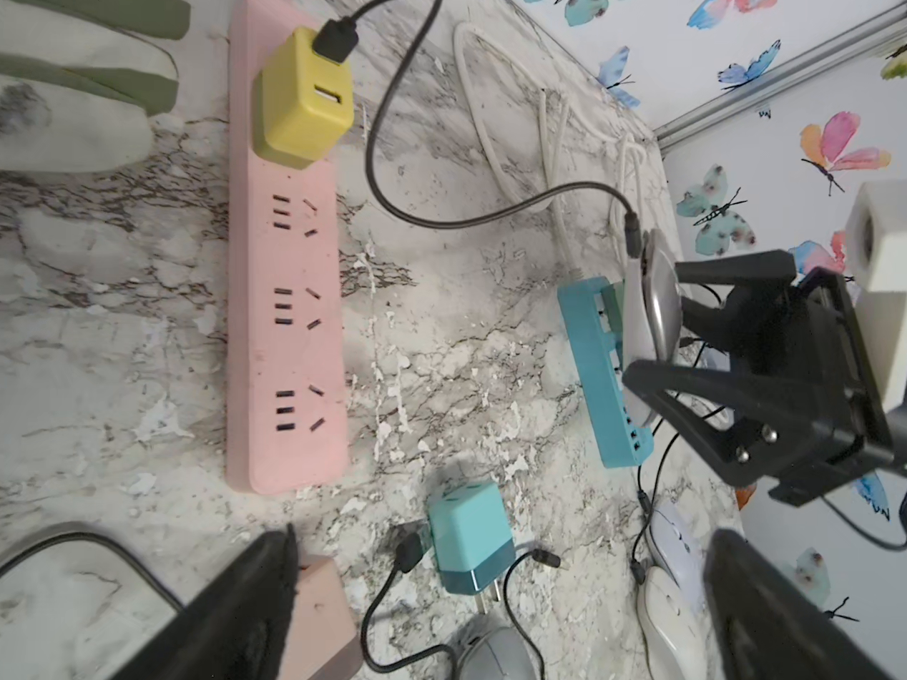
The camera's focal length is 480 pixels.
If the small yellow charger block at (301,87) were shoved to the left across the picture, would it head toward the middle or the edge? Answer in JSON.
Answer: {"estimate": "the edge"}
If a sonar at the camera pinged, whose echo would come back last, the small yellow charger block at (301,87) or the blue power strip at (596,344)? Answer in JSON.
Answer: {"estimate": "the blue power strip"}
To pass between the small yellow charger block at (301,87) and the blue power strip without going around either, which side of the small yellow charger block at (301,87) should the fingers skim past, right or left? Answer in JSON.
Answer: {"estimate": "right"}
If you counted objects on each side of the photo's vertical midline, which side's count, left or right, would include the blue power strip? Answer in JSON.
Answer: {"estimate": "right"}
